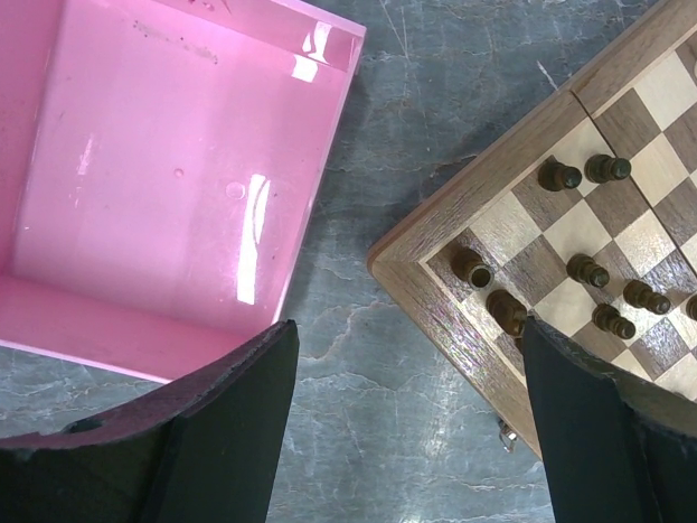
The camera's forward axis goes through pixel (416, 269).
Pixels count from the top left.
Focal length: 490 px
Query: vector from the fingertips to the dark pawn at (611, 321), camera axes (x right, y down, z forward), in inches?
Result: (4.3, 0.4, 4.7)
